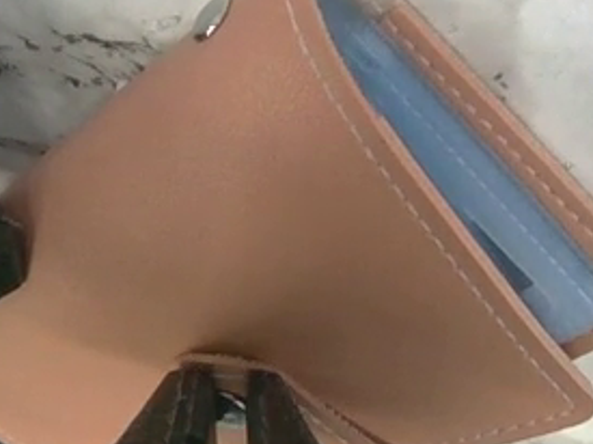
Q: Please estimate how far the surface at <570, 423> lies from the surface at <180, 205>. Tell me briefly.
A: Looks like 0.064 m.
Q: Please estimate how far the surface at <227, 16> lies from the surface at <24, 311>. Tell me briefly.
A: Looks like 0.064 m.
Q: Please estimate how far the surface at <261, 386> lies from the surface at <522, 382>. Tell me briefly.
A: Looks like 0.037 m.
Q: Find out if the surface at <261, 386> is farther than 0.2 m from the camera
A: no
Q: I want to know how far the surface at <570, 423> is from the camera. Answer in a sentence.
A: It's 0.134 m away.
Q: Need to know the nearer one: the surface at <24, 311> or the surface at <227, 16>. Tell me briefly.
A: The surface at <227, 16>.
